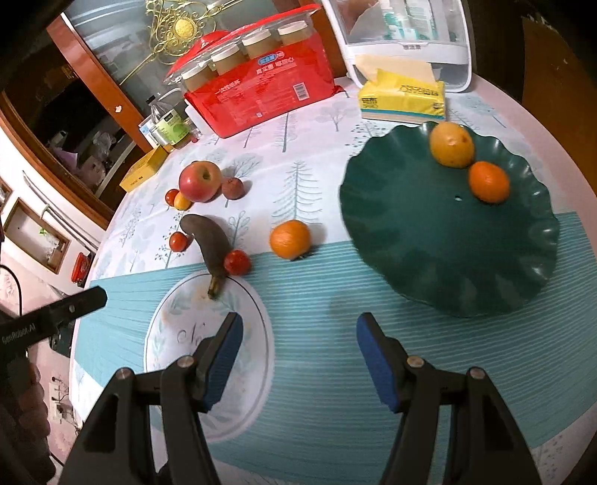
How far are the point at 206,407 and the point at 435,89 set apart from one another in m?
0.403

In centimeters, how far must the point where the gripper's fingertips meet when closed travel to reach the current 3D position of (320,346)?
6.6

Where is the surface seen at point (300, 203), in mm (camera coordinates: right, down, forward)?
(2, -63, 265)

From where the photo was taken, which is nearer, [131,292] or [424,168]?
[424,168]

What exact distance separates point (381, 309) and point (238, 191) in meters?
0.240

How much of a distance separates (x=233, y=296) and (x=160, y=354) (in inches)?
5.31

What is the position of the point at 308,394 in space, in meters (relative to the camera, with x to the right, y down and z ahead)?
(0.008, 0.113, 0.163)

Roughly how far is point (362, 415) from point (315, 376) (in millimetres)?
52

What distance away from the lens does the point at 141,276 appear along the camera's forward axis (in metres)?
0.325

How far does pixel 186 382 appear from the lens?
6.5cm

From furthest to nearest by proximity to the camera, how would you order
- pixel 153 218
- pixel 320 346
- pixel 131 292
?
1. pixel 153 218
2. pixel 131 292
3. pixel 320 346

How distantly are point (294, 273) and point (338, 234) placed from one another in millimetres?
59

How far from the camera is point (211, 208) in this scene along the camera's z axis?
0.330 meters

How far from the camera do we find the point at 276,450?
143 mm

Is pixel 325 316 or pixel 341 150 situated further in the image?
pixel 341 150

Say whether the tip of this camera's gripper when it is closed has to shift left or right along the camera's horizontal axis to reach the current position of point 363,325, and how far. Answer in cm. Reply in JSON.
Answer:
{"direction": "right", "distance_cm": 3.0}

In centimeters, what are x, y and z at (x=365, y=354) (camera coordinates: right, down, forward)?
(3.2, 4.8, 10.1)

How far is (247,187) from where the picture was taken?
32.1 centimetres

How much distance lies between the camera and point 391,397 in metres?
0.065

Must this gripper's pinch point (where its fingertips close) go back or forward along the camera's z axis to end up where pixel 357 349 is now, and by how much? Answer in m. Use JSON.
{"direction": "forward", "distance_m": 0.039}

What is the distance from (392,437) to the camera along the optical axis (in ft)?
0.399

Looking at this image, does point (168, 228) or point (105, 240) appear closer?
point (168, 228)

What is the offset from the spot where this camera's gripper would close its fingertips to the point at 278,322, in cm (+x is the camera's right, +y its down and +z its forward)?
(-2.0, 2.4, 7.5)

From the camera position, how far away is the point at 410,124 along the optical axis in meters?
0.272

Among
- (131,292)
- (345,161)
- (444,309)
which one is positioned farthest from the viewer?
(131,292)

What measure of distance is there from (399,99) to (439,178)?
14.8cm

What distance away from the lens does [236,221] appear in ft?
0.957
